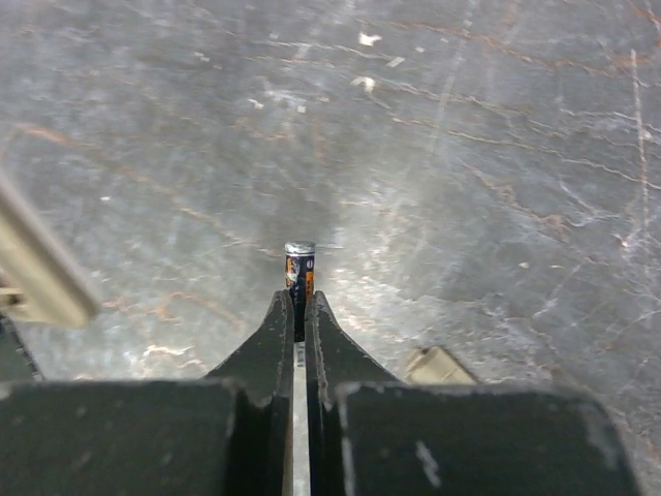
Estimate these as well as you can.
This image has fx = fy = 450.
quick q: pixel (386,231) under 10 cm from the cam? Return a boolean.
false
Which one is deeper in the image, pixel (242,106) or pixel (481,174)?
pixel (242,106)
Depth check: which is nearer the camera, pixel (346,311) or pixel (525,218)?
pixel (525,218)
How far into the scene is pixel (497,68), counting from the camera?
roughly 21.3 cm
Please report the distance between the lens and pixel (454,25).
roughly 22.3 cm
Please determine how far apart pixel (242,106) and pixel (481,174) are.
roughly 15.3 cm
